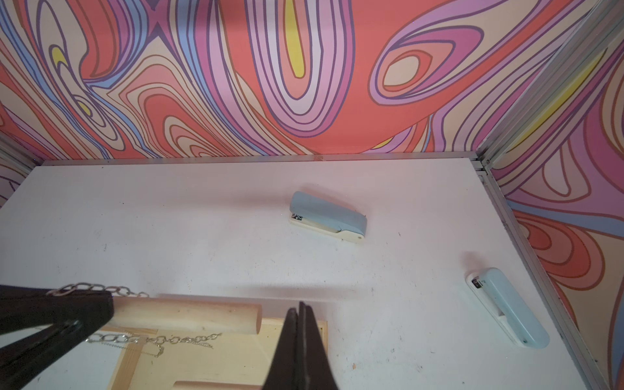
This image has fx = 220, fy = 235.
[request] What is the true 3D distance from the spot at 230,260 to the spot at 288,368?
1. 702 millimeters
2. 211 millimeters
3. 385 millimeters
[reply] 3.
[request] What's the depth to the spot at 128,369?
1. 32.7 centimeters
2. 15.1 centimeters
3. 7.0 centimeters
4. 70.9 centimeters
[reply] 1.
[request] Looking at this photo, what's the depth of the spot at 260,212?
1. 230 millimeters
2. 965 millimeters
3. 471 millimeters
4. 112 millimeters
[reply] 3.
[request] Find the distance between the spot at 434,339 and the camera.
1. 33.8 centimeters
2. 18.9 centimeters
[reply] 1.
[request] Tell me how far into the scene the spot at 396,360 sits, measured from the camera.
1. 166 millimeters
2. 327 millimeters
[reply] 2.
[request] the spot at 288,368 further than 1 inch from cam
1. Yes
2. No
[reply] 1.
